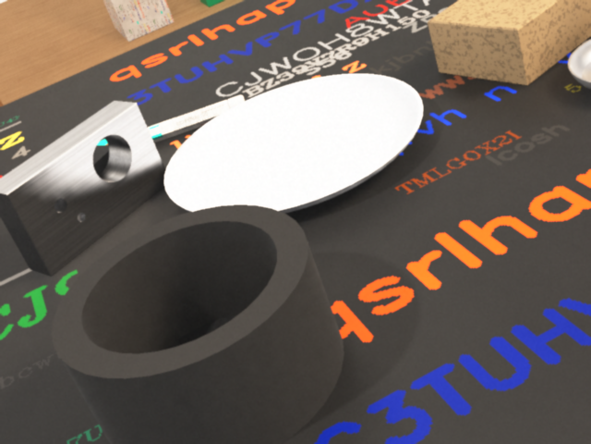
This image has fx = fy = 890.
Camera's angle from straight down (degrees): 59
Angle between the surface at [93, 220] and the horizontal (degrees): 90
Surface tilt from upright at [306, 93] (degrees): 59
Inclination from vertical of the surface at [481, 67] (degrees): 0
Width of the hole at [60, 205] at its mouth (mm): 8
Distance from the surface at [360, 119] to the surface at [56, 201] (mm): 170
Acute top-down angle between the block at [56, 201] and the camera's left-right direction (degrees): 50
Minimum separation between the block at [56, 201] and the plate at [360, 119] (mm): 5
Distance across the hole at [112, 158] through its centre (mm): 26
